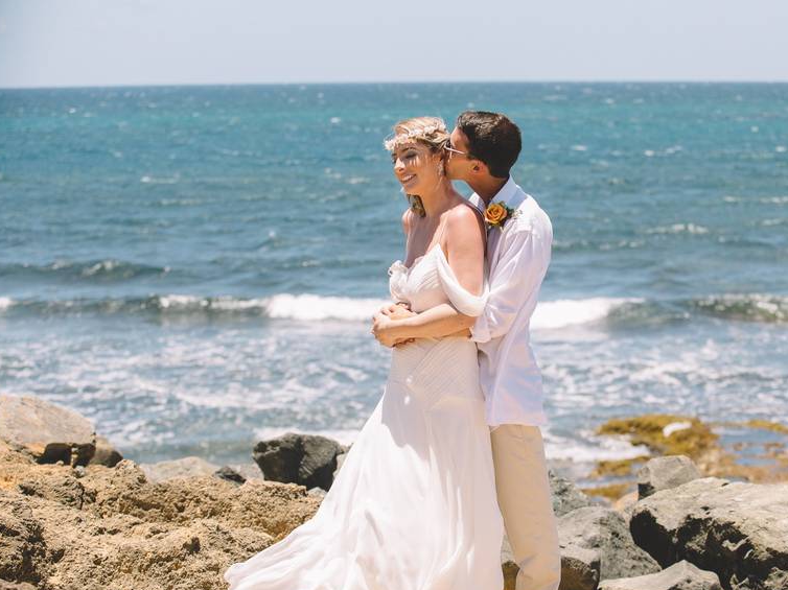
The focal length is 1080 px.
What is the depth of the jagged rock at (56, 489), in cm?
556.6
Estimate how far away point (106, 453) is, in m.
8.047
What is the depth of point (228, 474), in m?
8.195
